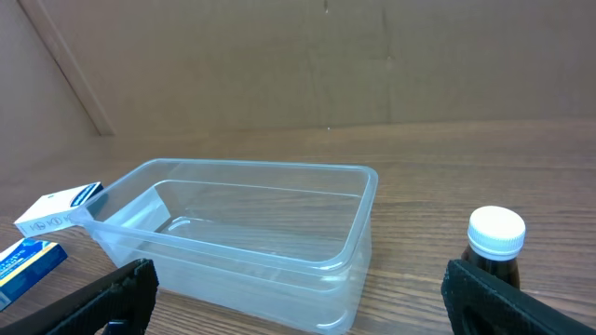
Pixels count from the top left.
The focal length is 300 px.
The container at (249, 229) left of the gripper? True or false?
true

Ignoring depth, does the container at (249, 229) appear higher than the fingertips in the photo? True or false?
true

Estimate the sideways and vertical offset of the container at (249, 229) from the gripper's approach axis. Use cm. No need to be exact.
left by 6 centimetres, then down by 17 centimetres

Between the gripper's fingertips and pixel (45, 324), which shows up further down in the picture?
pixel (45, 324)

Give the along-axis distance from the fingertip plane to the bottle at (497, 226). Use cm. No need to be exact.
6 centimetres

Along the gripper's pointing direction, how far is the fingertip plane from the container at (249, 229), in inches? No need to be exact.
10 inches

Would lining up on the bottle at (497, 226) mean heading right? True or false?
true

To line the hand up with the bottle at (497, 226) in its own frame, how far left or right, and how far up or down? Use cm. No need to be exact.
right by 11 centimetres, then down by 3 centimetres

